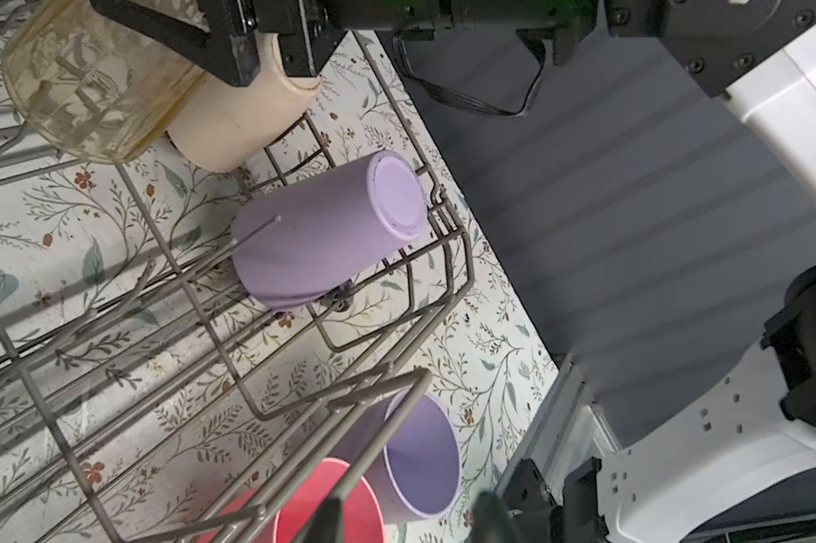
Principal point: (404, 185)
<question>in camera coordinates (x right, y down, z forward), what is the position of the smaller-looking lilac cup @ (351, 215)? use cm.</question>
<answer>(-3.6, 1.4, 37.7)</answer>
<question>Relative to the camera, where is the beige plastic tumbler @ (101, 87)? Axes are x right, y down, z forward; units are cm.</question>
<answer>(-14.4, -4.6, 27.7)</answer>
